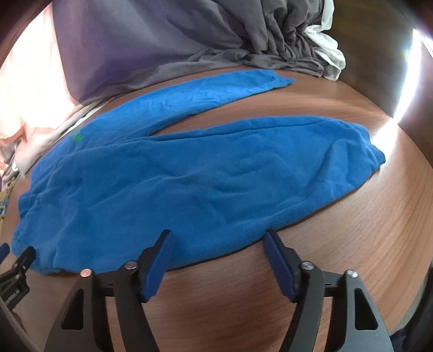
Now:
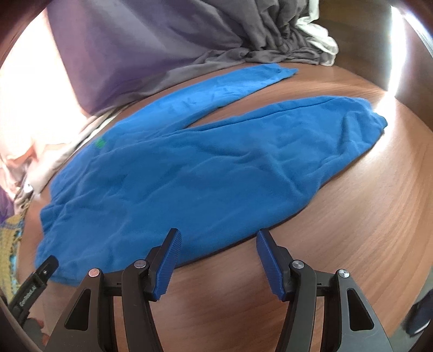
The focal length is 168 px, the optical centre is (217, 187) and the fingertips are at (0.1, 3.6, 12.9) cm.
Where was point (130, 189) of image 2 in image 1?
[84, 193]
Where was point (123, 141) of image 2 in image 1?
[95, 139]
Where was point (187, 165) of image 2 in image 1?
[133, 181]
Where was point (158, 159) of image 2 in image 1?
[110, 169]
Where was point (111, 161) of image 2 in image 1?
[72, 163]
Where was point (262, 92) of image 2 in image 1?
[244, 102]
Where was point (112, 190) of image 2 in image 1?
[71, 190]
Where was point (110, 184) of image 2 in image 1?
[70, 184]
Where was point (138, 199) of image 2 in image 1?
[90, 204]
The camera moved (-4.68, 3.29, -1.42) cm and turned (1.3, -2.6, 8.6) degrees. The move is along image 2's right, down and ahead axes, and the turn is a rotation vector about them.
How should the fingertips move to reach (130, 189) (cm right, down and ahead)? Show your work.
Match in image 1: (84, 193)
Lens distortion: too large to triangulate
Depth by eye ≈ 16.6 cm
Right of the camera ≈ -9.5 cm
Down from the camera ≈ 0.1 cm
From the fingertips = (right, down, depth) − fingertips = (-9.5, 0.1, 16.6) − (0.1, 3.6, 12.9) = (-9.6, -3.5, 3.7) cm
If I closed now, would that point be between the fingertips? no
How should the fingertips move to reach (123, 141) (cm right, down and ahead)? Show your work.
Match in image 1: (95, 139)
Lens distortion: too large to triangulate
Depth by eye ≈ 24.5 cm
Right of the camera ≈ -16.0 cm
Down from the camera ≈ -7.9 cm
From the fingertips = (right, down, depth) − fingertips = (-16.0, -7.9, 24.5) − (0.1, 3.6, 12.9) = (-16.1, -11.5, 11.6) cm
If I closed now, would that point be between the fingertips? no
